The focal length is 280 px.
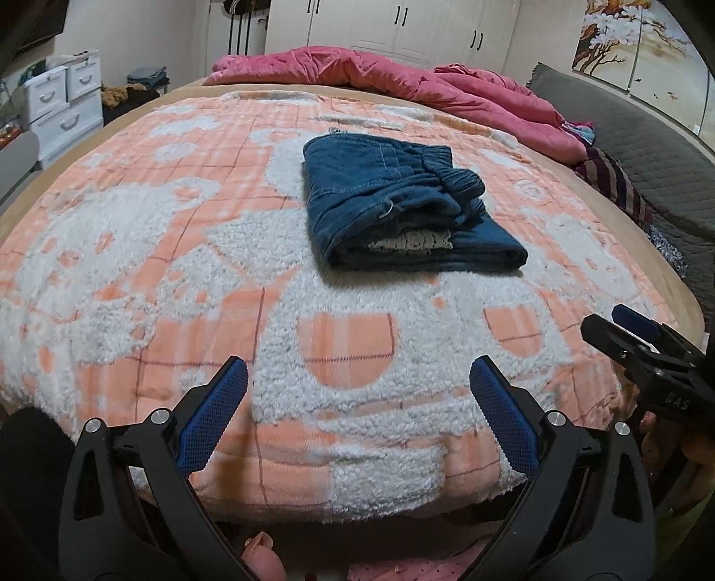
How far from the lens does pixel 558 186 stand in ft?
1.637

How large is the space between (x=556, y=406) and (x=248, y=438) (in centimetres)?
20.0

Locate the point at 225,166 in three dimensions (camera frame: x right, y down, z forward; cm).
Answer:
(-15.1, -13.5, 26.7)

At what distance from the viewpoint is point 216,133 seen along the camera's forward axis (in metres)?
0.333

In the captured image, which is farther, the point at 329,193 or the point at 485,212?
the point at 485,212

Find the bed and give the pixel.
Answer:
[670, 286]

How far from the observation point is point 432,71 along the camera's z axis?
1.113 metres

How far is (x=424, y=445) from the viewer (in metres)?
0.126

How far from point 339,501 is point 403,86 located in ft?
3.675

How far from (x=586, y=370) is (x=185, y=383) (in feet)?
0.950

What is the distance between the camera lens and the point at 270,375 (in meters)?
0.133

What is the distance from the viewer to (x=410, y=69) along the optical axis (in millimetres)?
832

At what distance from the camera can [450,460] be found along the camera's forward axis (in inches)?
4.85

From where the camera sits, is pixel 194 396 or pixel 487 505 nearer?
pixel 194 396

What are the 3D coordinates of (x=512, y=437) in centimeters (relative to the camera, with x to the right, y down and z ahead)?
(5.0, 4.9, 6.9)

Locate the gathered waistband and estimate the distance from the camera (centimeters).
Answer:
(452,177), 21.3 centimeters

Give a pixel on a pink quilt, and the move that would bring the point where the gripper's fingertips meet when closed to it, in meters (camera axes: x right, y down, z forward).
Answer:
(402, 85), offset (0.167, -0.776, 0.686)

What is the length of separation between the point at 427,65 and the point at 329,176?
282.1 cm

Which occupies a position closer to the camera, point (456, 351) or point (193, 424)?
point (193, 424)

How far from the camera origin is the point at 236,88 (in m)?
0.702
